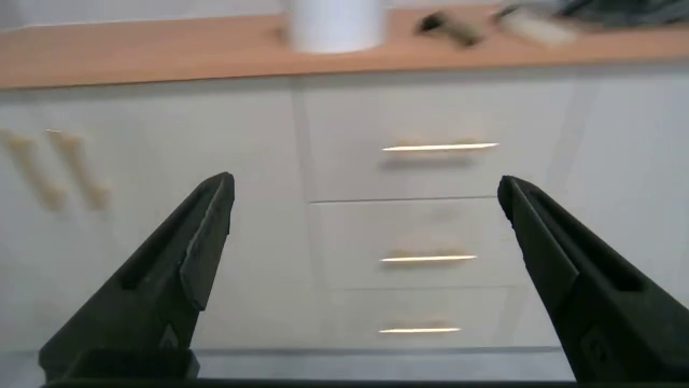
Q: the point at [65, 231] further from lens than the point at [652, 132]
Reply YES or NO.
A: YES
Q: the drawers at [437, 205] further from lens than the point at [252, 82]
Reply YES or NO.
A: YES
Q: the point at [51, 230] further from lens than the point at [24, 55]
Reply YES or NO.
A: YES
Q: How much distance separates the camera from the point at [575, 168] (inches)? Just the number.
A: 22.8
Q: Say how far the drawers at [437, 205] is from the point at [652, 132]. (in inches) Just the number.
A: 13.4
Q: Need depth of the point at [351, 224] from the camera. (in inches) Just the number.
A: 25.3
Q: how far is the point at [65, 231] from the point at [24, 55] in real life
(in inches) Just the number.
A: 11.9
